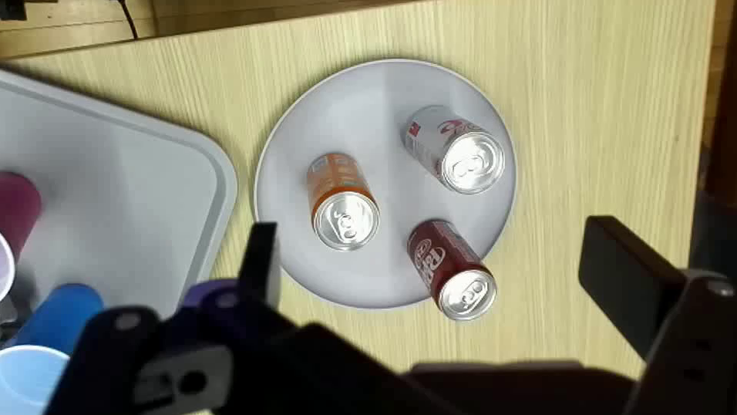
1. To make the magenta cup seen at (4, 210) bump the orange can seen at (335, 180) by a sideways shove, should the shove go rightward or leftward, as the camera sees it?
rightward
2. Which way should the grey tray seen at (142, 200) be pushed to move it toward the nearest side edge of the photo, left or right?
left
3. Would shifting the magenta cup seen at (4, 210) to the right, in the camera's view, reduce its clearance from the orange can seen at (335, 180)?
yes
